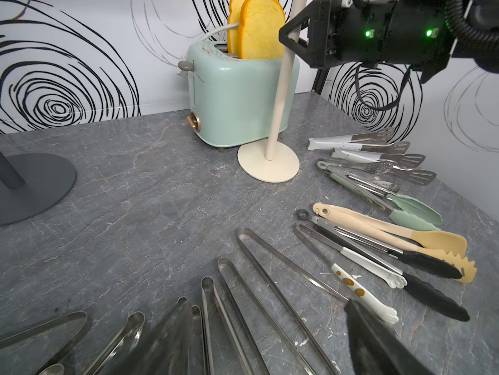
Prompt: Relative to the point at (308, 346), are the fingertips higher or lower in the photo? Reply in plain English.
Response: The fingertips are higher in the photo.

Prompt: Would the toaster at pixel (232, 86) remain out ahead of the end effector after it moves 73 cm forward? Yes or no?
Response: no

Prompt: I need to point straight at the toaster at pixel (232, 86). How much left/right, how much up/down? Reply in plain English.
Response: Slide 6.0 cm left and 7.3 cm up.

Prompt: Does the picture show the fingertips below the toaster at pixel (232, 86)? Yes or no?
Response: Yes.

